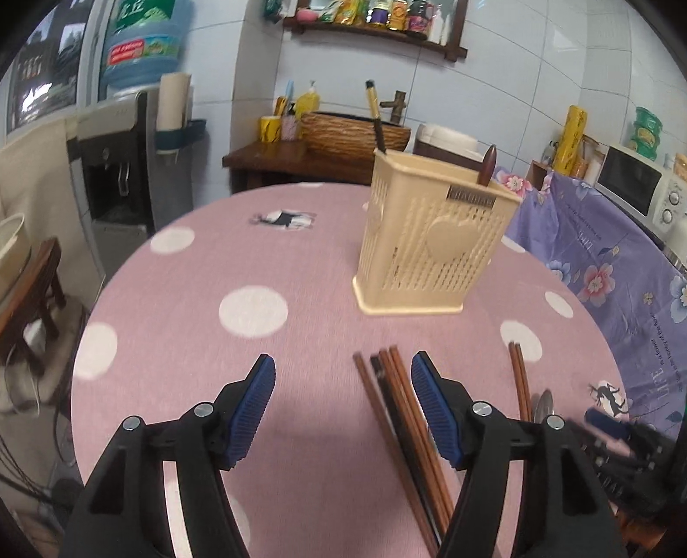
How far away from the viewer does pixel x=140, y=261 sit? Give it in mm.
283 mm
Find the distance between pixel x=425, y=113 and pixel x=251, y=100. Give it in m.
0.728 m
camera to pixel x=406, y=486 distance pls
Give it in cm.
14.4 cm
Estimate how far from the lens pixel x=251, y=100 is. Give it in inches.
31.0 in
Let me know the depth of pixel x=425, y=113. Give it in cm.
98.0 cm
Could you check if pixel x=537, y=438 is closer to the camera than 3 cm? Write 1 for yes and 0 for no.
0
